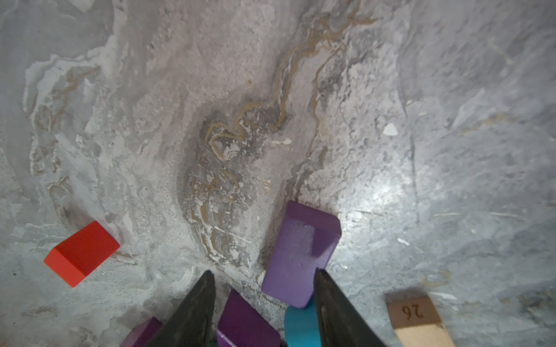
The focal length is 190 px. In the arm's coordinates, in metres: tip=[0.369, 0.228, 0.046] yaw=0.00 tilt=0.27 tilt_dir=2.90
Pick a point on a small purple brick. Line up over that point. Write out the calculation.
Small purple brick: pixel (243, 321)
Where the gripper would land: (275, 253)
Gap right in the image ~ -0.022 m
Gap up in the image ~ -0.070 m
Image right, in the arm's axes = (cos(yaw), sin(yaw)) = (cos(0.00), sin(0.00)) = (1.000, 0.000)
Image up, in the arm's axes = (-sin(yaw), cos(yaw)) = (0.000, 1.000)
Move = gap right * image right + gap up * image up = -0.022 * (1.000, 0.000) + (-0.070) * (0.000, 1.000) = (-0.022, -0.070) m
Goal = tip + move = (0.369, 0.228) + (-0.022, -0.070) = (0.347, 0.158) m
Length of the move = sqrt((-0.022)**2 + (-0.070)**2) = 0.073 m
Lined up to begin with (within 0.02 m)? 0.073 >= 0.02, so no
